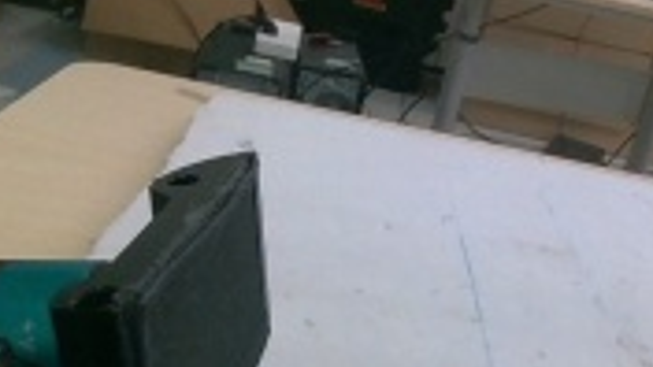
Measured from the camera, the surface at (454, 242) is 0.345 m away.
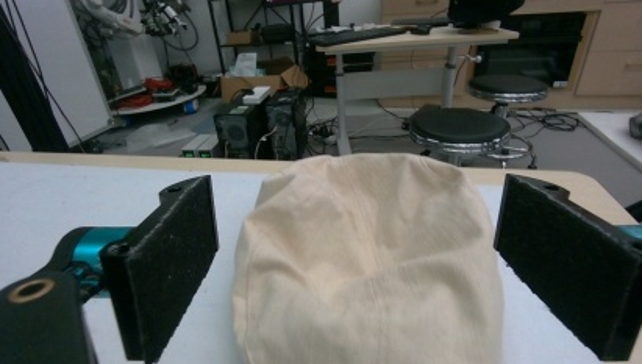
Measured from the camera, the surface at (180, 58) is 3.130 m away.
